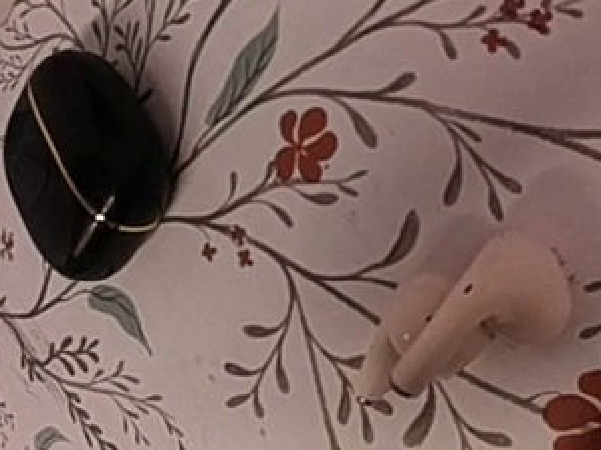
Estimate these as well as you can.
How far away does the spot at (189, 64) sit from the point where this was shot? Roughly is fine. Approximately 6 inches.
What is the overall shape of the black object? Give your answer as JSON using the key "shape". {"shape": "oval"}
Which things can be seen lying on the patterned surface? A glossy black rounded case and a pair of pale earbuds are lying on it.
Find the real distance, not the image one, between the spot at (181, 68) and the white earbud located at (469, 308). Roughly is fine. About 4 inches.
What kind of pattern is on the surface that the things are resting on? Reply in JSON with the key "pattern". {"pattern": "floral"}
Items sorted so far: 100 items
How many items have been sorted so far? So far, 100 items have been sorted.
